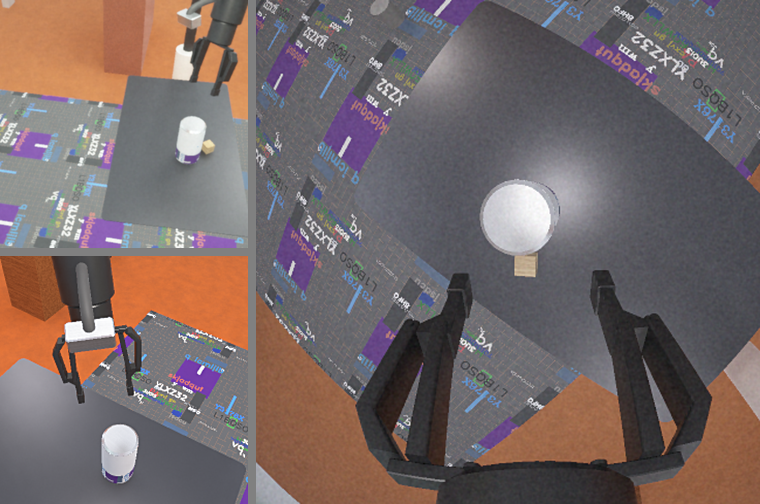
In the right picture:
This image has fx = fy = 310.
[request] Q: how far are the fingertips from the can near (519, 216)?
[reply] 9.4 cm
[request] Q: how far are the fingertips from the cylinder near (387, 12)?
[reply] 42.4 cm
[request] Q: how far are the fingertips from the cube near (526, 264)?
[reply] 18.8 cm
